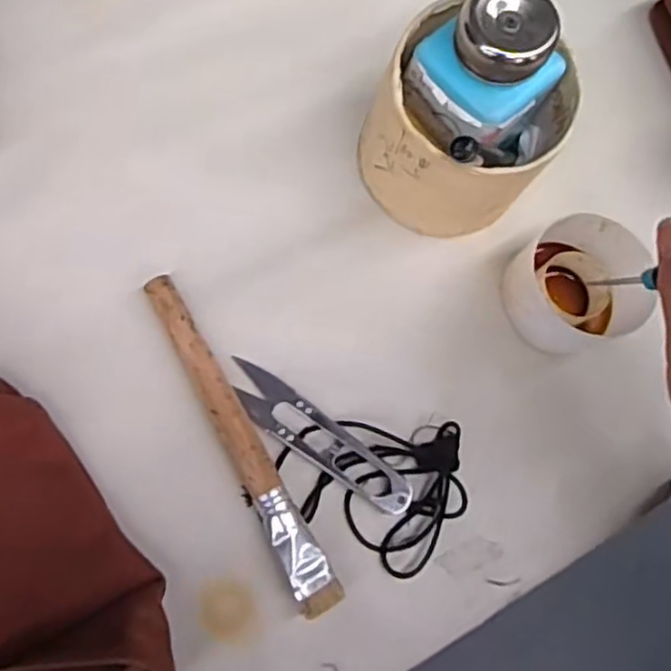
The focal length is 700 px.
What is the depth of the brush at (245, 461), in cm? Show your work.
Opposite edges: (160, 276), (328, 611)
Actual size parallel to the image plane ≈ 17.1 cm
Size in pixels = √((328 − 160)² + (611 − 276)²) = 375 px
Depth = focal length × actual size / size in pixels = 700 × 17.1 / 375 = 31.9 cm
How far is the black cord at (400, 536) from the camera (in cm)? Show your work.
Opposite edges: (301, 504), (468, 504)
Actual size parallel to the image plane ≈ 7.7 cm
Size in pixels = 468 − 301 = 167 px
Depth = focal length × actual size / size in pixels = 700 × 7.7 / 167 = 32.3 cm
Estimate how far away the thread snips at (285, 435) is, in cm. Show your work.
Opposite edges: (232, 359), (411, 488)
Actual size parallel to the image plane ≈ 10.4 cm
Size in pixels = √((411 − 232)² + (488 − 359)²) = 221 px
Depth = focal length × actual size / size in pixels = 700 × 10.4 / 221 = 32.9 cm
